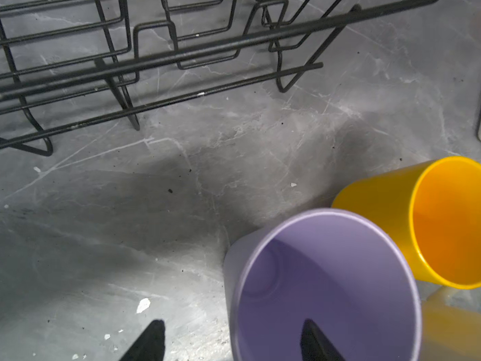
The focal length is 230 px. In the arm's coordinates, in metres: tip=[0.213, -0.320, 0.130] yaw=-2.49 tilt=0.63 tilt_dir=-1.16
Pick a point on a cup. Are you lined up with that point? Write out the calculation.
Cup: pixel (437, 203)
Spot straight below the gripper: (232, 335)
Offset right in the picture ~ 0.177 m
Offset up in the picture ~ 0.062 m
Picture right, in the arm's axes = (cos(yaw), sin(yaw)) = (cos(-2.49), sin(-2.49)) = (-0.795, -0.606)
Picture up, in the arm's axes = (-sin(yaw), cos(yaw)) = (0.606, -0.795)
Move = offset right * picture right + offset up * picture up = 0.177 * (-0.795, -0.606) + 0.062 * (0.606, -0.795) = (-0.103, -0.157) m
Goal = tip + move = (0.213, -0.320) + (-0.103, -0.157) = (0.110, -0.477) m
Length of the move = sqrt((-0.103)**2 + (-0.157)**2) = 0.188 m
Lined up (within 0.02 m)? 0.188 >= 0.02, so no
